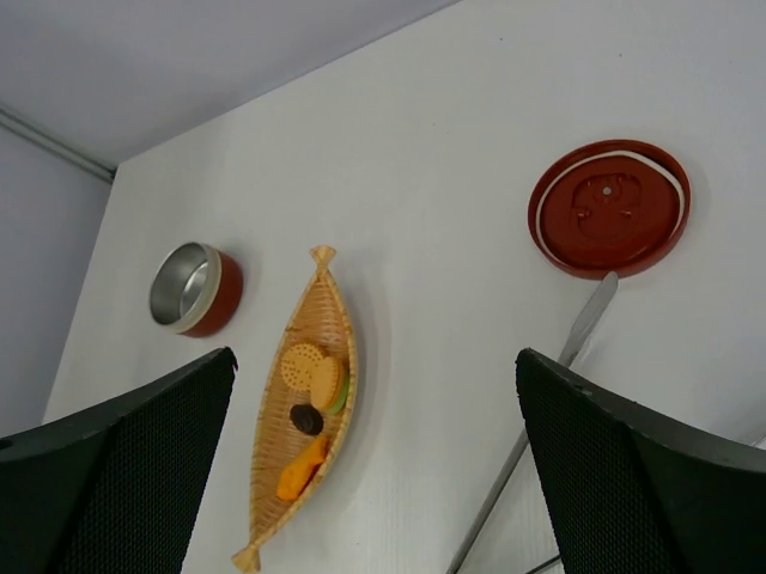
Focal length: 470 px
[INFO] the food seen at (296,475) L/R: Left.
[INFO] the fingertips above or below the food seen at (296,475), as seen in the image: Above.
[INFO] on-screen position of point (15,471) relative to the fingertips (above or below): Below.
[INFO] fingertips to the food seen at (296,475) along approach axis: 0.059 m.
